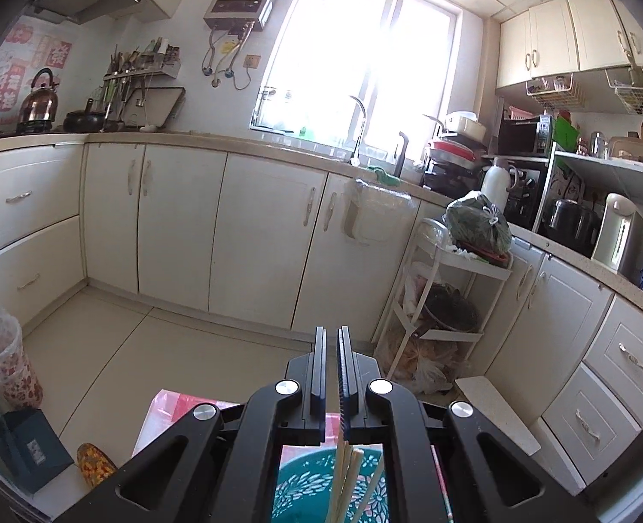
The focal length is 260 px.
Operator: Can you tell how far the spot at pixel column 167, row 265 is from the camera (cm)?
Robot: roughly 96.8 centimetres
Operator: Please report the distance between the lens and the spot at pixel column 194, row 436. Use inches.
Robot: roughly 2.1 inches
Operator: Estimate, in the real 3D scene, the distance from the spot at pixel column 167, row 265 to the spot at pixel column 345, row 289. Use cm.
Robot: roughly 74.8 centimetres
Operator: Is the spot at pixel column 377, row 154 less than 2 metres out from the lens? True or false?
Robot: true
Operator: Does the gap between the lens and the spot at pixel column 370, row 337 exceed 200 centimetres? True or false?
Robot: false
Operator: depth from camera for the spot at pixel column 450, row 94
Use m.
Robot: roughly 1.240 metres
